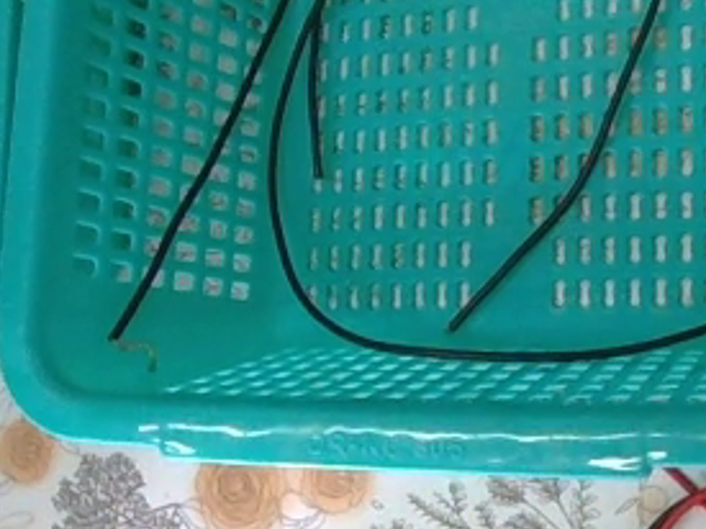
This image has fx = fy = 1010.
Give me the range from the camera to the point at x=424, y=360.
33.1 centimeters
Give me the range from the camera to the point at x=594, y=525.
33.6 centimeters
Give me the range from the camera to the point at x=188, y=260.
37.2 centimeters
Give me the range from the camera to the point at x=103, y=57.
34.8 centimeters
